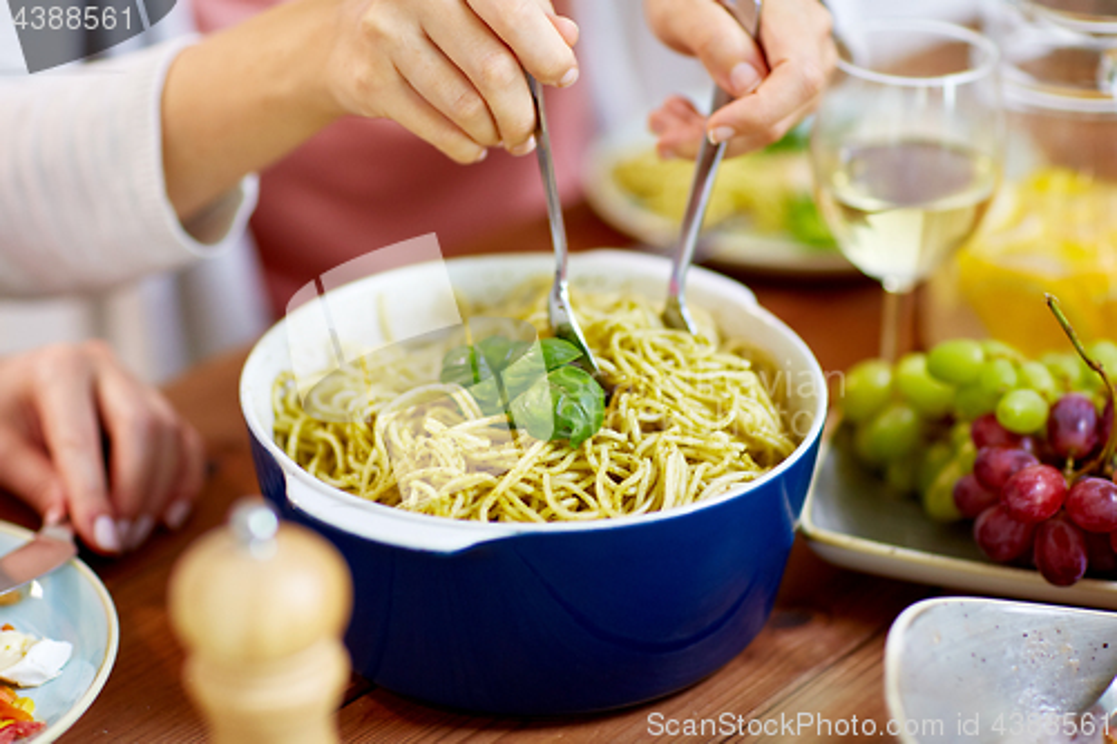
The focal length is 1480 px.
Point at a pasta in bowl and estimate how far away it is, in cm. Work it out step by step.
Position in the image: (559, 506)
Endpoints: (282, 510), (809, 470)
Size in the image = √((809 − 282)² + (510 − 470)²) = 529 px
Physical size ≈ 20.2 cm
Depth = focal length × physical size / size in the image = 1480 × 20.2 / 529 = 56.5 cm
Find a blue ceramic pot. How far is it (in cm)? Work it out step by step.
Position in the image: (555, 575)
Endpoints: (287, 517), (796, 517)
Size in the image = 796 − 287 = 509 px
Physical size ≈ 18.8 cm
Depth = focal length × physical size / size in the image = 1480 × 18.8 / 509 = 54.7 cm
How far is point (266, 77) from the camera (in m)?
0.708
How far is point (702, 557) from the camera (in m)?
0.541
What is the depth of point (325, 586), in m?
0.392
